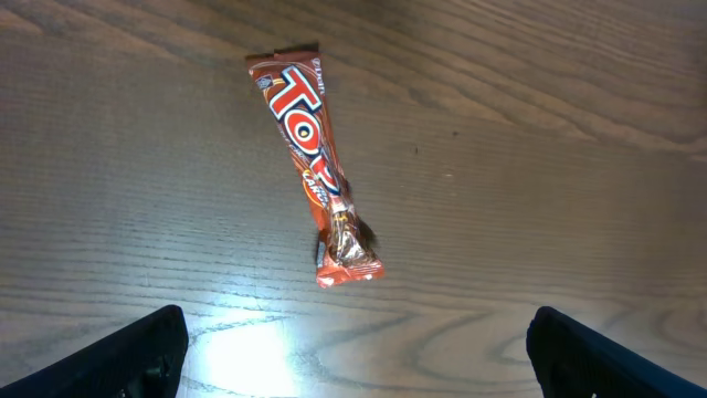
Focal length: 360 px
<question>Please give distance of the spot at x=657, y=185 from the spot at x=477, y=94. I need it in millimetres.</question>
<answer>253 mm.</answer>
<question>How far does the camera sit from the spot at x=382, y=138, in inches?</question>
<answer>11.2 in.</answer>
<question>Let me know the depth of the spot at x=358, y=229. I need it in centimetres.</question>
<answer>27.0 cm.</answer>
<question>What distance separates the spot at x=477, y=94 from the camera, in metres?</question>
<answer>0.304 m.</answer>
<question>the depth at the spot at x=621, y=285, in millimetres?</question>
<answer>399 mm.</answer>
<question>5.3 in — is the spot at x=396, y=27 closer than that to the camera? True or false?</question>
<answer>False.</answer>
